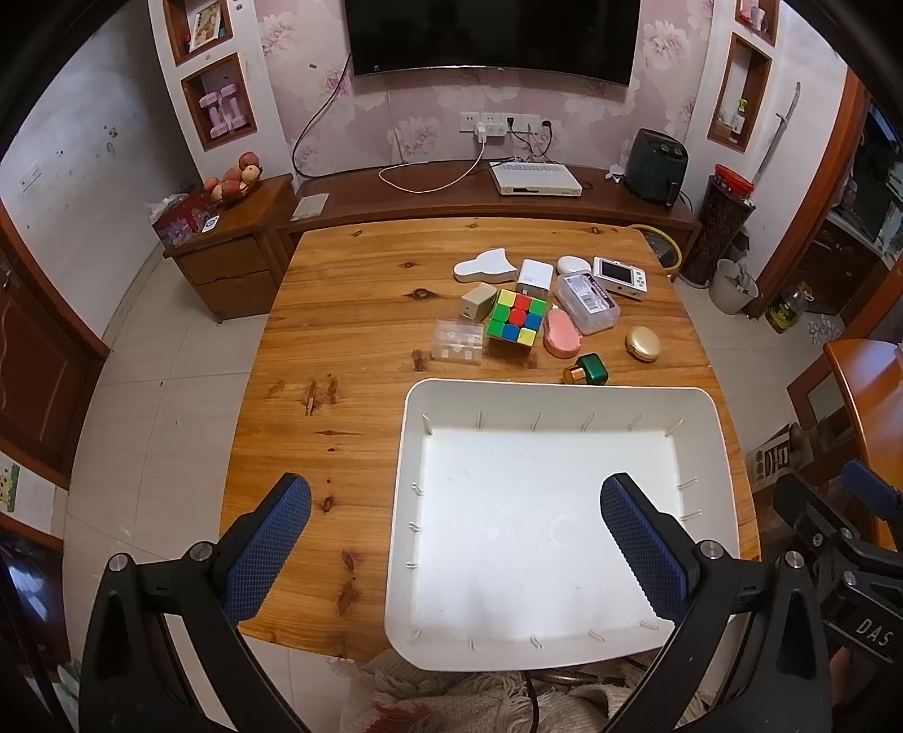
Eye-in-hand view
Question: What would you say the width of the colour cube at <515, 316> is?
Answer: 5.4 centimetres, roughly.

